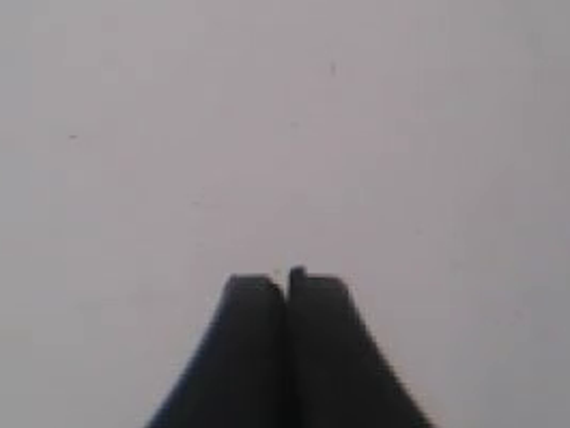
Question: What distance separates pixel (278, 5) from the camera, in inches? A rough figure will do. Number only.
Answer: 14

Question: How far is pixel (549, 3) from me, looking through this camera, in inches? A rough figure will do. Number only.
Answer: 14

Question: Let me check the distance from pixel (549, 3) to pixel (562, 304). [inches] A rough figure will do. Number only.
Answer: 5

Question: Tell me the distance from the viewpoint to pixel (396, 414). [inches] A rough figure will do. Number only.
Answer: 4

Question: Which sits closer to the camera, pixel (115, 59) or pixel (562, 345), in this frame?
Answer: pixel (562, 345)

